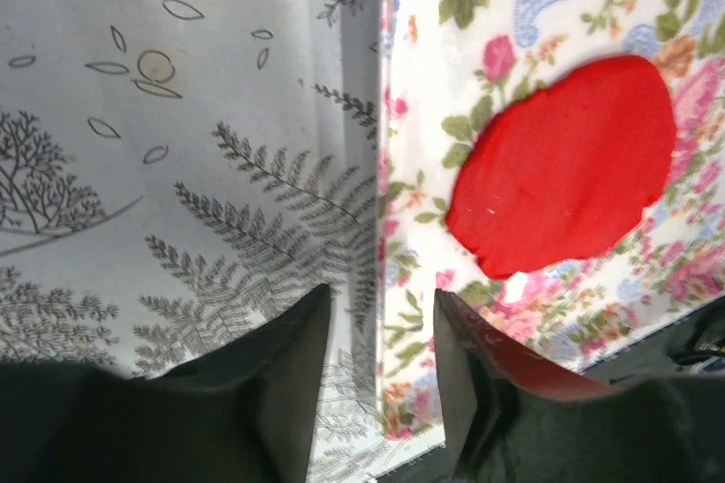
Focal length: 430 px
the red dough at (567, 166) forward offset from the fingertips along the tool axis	0.055m
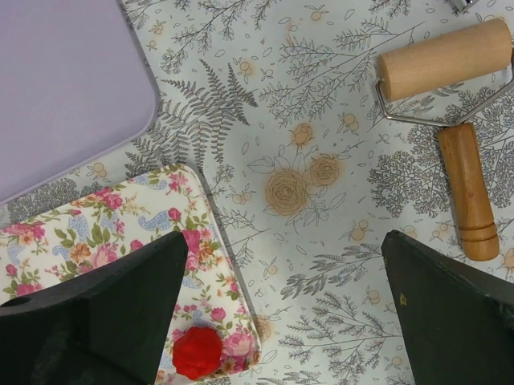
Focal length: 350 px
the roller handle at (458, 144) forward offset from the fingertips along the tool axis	0.130m
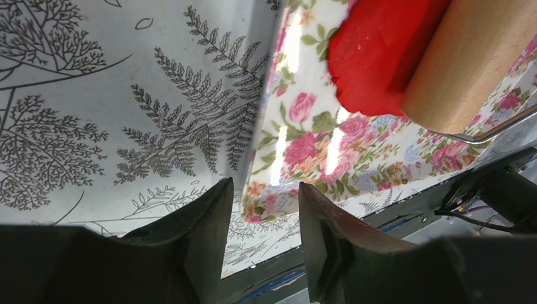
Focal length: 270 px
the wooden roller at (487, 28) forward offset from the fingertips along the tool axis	0.046m
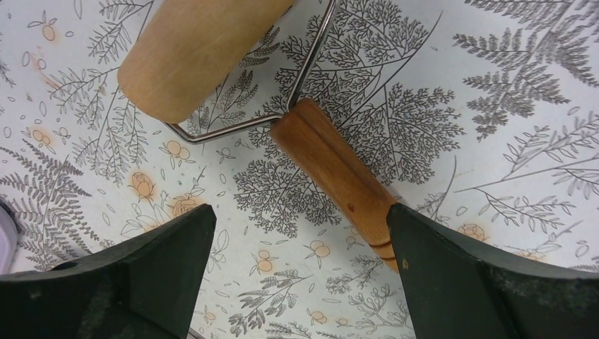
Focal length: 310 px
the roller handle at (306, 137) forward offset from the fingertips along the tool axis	0.025m
